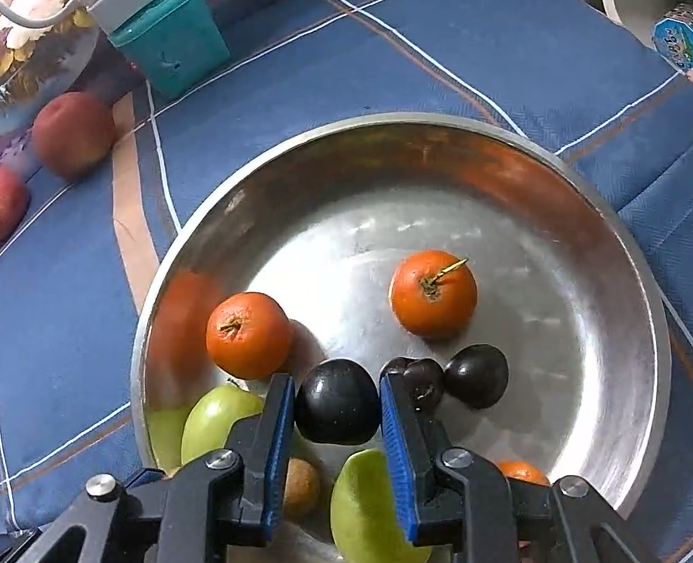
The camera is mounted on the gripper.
Q1. Nearer to camera: the surface at (x=625, y=66), or the surface at (x=137, y=338)? Tell me briefly.
A1. The surface at (x=137, y=338) is the nearer one.

Q2. Given the surface at (x=93, y=139) and the surface at (x=128, y=443), return the one farther from the camera. Tell me briefly.
A2. The surface at (x=93, y=139) is the more distant one.

Q3. Work out whether the surface at (x=546, y=356) or the surface at (x=420, y=91) is the more distant one. Tell me briefly.
A3. The more distant is the surface at (x=420, y=91).

Q4. From the surface at (x=128, y=443), how far is the surface at (x=93, y=139)? Tell me briefly.
A4. Best guess: 23.8 cm.

Q5. What's the distance from my viewpoint to the surface at (x=457, y=371)? Tell me briefly.
A5. Close to 14.5 cm.

